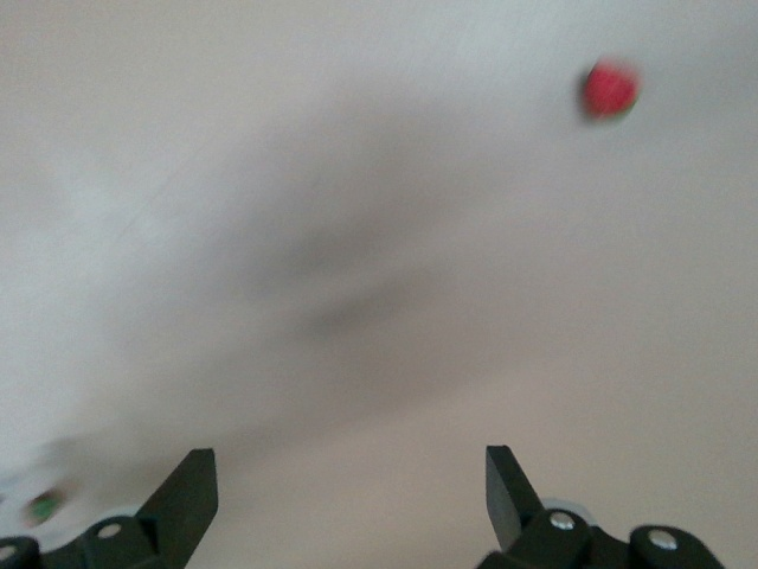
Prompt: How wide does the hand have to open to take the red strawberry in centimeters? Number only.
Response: 3.4

